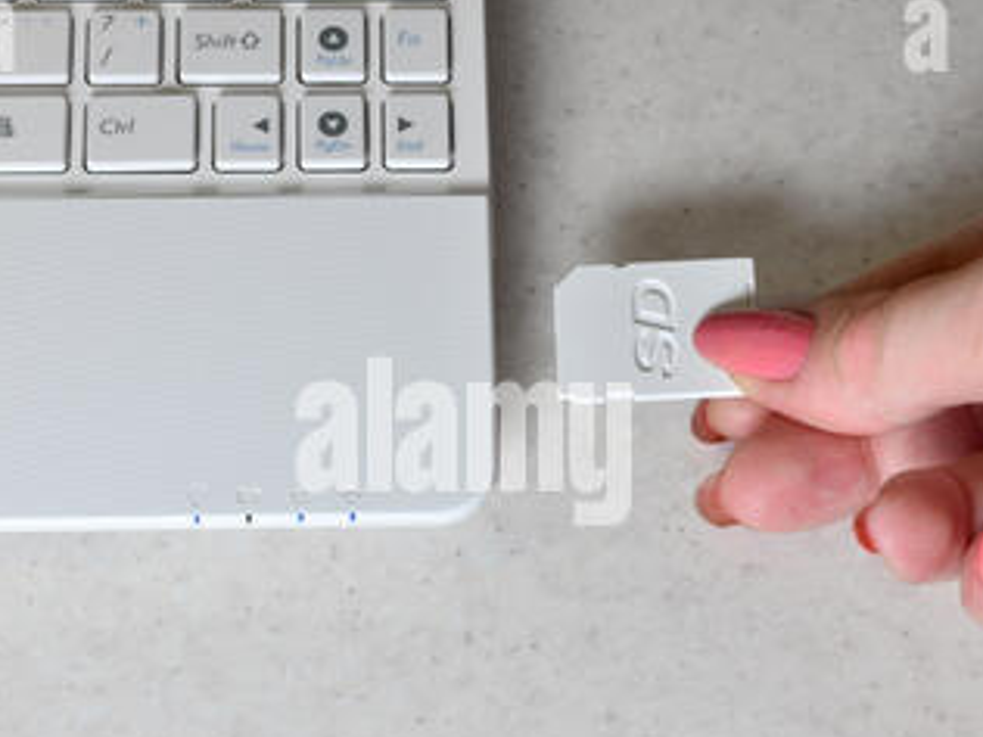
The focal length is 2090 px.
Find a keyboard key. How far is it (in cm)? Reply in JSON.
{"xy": [141, 135], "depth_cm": 34.8}
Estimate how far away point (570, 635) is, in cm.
35.3
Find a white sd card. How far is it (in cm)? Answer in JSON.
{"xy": [645, 328], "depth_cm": 34.8}
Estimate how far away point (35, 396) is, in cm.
34.1
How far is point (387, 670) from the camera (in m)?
0.352
